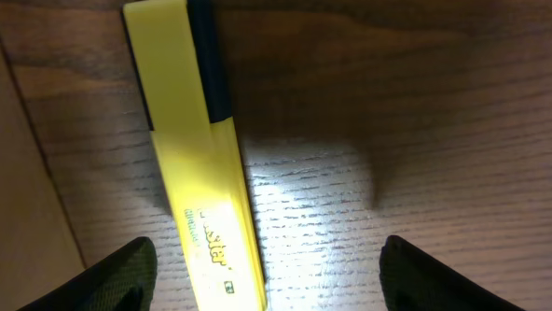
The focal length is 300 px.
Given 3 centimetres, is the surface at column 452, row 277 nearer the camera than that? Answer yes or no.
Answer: No
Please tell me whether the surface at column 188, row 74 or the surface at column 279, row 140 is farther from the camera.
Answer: surface at column 279, row 140
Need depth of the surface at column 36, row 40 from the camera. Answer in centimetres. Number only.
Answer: 8.6
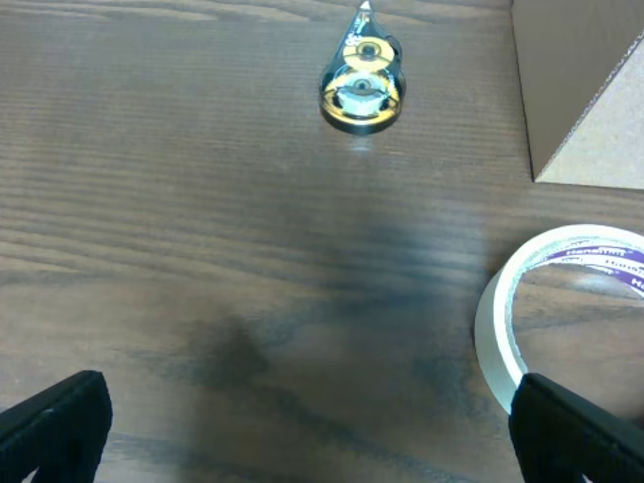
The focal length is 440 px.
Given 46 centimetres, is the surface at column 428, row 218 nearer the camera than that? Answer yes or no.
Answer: Yes
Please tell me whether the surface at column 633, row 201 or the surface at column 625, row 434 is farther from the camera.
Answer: surface at column 633, row 201
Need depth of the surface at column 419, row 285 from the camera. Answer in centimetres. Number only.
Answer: 19.8
